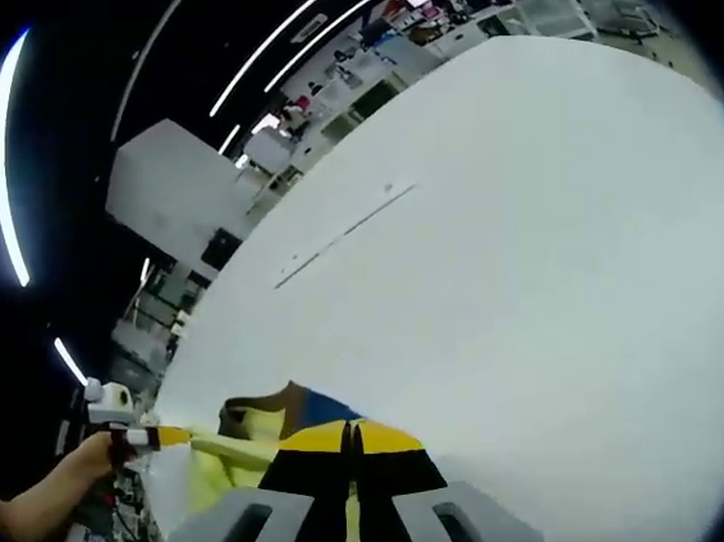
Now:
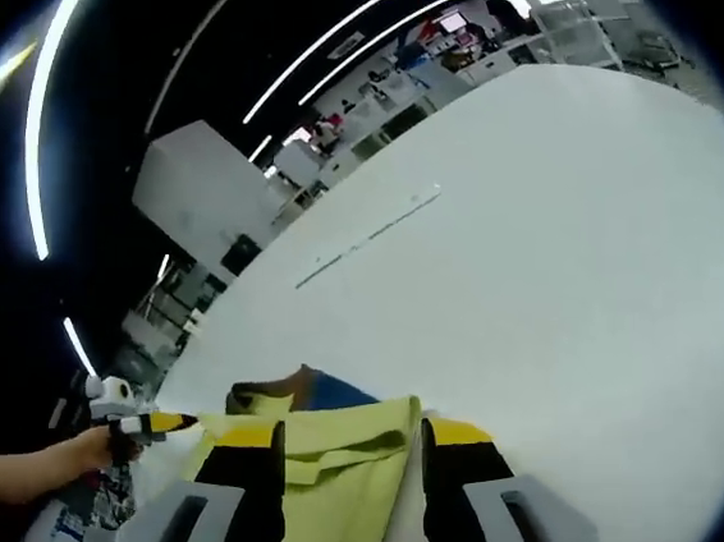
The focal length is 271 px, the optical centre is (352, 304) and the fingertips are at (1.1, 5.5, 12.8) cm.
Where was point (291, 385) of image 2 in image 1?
[281, 400]
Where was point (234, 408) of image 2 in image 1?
[228, 423]
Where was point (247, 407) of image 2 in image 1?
[241, 422]
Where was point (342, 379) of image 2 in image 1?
[328, 394]
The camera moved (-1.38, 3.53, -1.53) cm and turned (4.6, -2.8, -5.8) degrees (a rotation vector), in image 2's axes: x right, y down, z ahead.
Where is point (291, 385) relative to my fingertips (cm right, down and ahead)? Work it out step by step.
Same point in image 1: (281, 400)
Lens distortion: too large to triangulate
Estimated depth ≈ 26.2 cm
Right of the camera ≈ -6.2 cm
Down from the camera ≈ 8.2 cm
Offset = (right, down, depth) - fingertips = (-6.2, 8.2, 26.2) - (1.1, 5.5, 12.8) = (-7.3, 2.7, 13.4) cm
Would the fingertips close on that exact spot? no
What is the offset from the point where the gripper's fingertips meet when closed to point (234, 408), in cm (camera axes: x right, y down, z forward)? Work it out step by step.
Same point in image 1: (228, 423)
Lens distortion: too large to triangulate
Estimated depth ≈ 29.3 cm
Right of the camera ≈ -14.4 cm
Down from the camera ≈ 12.7 cm
Offset = (right, down, depth) - fingertips = (-14.4, 12.7, 29.3) - (1.1, 5.5, 12.8) = (-15.5, 7.2, 16.5) cm
Would the fingertips close on that exact spot? no
